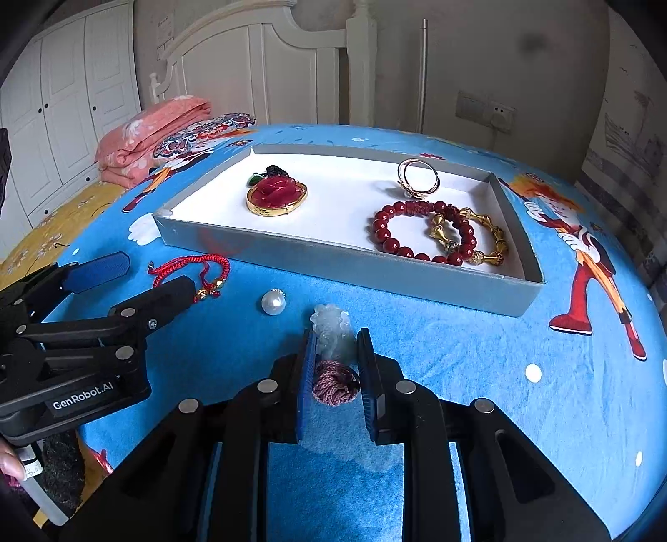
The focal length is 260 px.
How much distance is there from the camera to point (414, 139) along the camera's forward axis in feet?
1.30

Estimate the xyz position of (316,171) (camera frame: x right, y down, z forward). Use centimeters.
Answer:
(-2.1, -11.6, 27.1)

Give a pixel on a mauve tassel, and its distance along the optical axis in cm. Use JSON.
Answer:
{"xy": [333, 381], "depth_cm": 10.5}

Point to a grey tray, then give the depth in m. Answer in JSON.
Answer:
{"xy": [346, 267], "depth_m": 0.148}

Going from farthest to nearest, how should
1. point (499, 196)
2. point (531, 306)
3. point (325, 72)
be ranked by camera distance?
1. point (325, 72)
2. point (499, 196)
3. point (531, 306)

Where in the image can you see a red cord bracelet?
[200,271]

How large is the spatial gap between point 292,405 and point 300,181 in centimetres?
23.4

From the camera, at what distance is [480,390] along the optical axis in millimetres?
108

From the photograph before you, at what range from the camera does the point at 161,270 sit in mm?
173

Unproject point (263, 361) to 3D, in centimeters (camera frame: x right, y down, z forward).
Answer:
(-3.7, 4.4, 12.5)

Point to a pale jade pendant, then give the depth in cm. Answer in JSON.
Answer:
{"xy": [331, 329], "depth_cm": 12.4}

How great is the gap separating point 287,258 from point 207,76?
51.49 inches

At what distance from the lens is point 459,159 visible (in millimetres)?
338

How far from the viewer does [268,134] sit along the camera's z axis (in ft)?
1.37

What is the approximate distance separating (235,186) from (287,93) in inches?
30.54

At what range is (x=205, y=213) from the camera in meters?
0.23

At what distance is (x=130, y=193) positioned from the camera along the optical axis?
0.31 meters

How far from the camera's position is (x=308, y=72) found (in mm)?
682

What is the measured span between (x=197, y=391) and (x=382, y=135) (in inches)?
17.82

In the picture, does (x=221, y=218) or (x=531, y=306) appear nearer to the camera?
(x=531, y=306)

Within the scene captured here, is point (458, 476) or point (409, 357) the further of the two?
point (409, 357)
